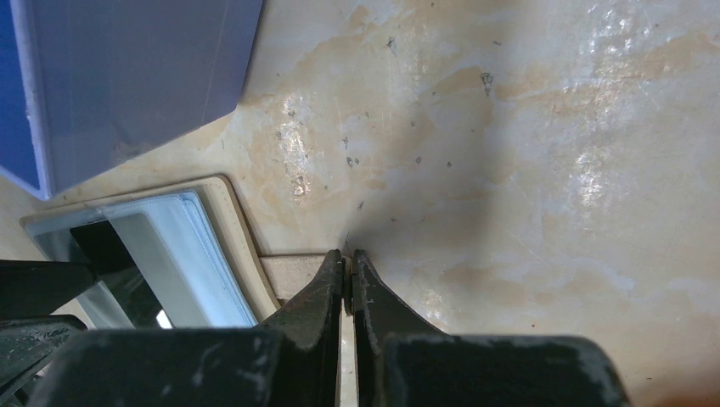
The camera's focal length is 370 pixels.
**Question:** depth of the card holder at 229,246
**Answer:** Approximately 0.170 metres.

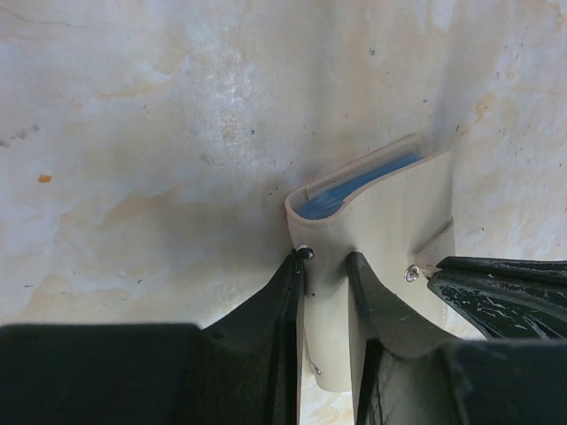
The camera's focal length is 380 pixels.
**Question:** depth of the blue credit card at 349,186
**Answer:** Approximately 0.147 metres.

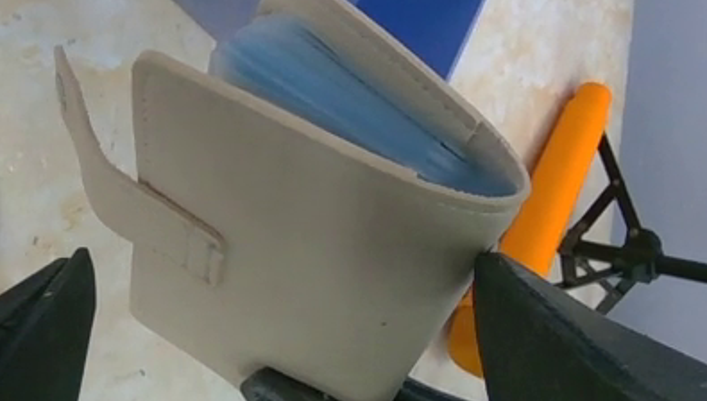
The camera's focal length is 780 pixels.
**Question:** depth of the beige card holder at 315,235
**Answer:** Approximately 0.160 metres.

